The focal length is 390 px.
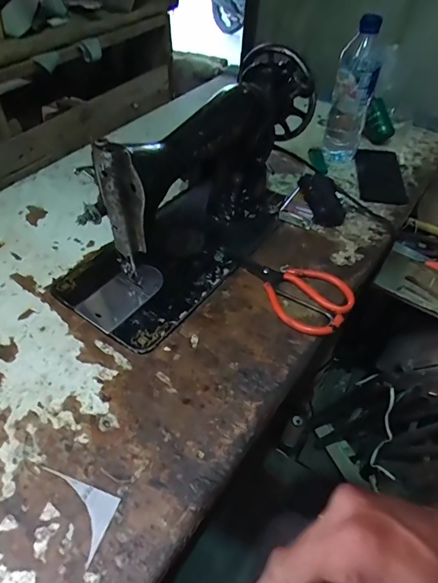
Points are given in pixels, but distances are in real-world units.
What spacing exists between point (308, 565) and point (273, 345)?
0.850 ft

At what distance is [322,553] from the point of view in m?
0.23

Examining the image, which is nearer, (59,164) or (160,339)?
(160,339)

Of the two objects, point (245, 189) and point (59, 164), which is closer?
point (245, 189)

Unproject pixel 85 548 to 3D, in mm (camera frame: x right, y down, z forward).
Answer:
(-111, 212, 326)

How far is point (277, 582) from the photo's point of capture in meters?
0.23

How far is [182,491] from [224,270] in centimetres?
28.8

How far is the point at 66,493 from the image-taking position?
1.163 ft

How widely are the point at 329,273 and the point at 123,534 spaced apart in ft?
1.26

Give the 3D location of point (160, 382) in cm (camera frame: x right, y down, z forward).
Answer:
(-6.4, 9.9, 43.2)

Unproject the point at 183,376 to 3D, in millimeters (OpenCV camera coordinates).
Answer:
(-39, 94, 438)

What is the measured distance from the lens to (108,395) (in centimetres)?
42.2

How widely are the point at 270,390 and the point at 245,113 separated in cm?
34.8

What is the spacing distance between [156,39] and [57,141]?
0.35 meters

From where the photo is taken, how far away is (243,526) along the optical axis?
1.591 feet

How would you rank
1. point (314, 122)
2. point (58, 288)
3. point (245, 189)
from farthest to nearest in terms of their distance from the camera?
point (314, 122) → point (245, 189) → point (58, 288)

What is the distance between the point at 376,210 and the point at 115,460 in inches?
21.04

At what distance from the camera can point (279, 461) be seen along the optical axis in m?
1.08

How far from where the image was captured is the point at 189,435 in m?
0.39

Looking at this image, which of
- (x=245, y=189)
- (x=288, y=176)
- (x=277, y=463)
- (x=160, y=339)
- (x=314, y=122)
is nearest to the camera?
(x=160, y=339)

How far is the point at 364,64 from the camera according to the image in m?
0.62

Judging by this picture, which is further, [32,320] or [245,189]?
[245,189]

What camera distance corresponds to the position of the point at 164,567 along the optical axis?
0.32 meters
